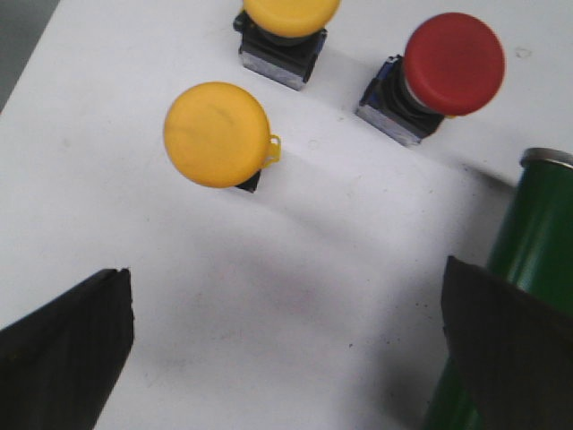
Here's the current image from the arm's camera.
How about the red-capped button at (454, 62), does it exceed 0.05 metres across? no
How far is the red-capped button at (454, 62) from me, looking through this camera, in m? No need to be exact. Its depth is about 0.17 metres.
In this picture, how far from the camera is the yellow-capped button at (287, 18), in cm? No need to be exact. Maybe 16 centimetres.
